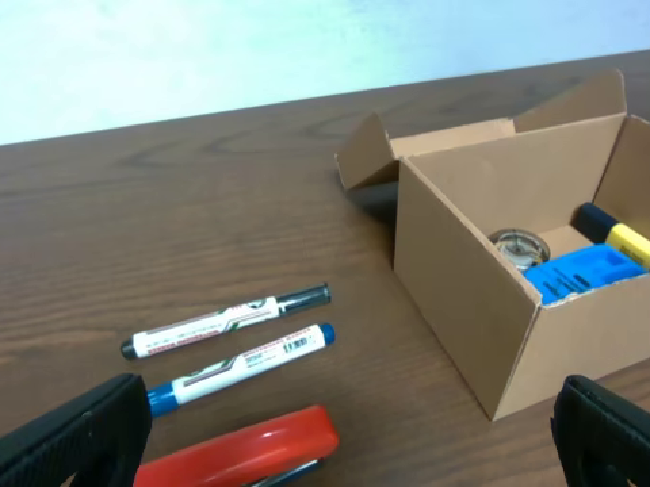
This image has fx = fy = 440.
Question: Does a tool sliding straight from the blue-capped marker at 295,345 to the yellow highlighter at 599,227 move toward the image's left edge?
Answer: No.

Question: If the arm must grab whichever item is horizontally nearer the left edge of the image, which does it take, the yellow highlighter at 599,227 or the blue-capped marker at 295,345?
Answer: The blue-capped marker.

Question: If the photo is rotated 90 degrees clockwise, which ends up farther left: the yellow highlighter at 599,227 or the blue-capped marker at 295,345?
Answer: The blue-capped marker.

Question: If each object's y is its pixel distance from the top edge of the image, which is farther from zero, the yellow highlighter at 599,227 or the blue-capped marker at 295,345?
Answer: The blue-capped marker.

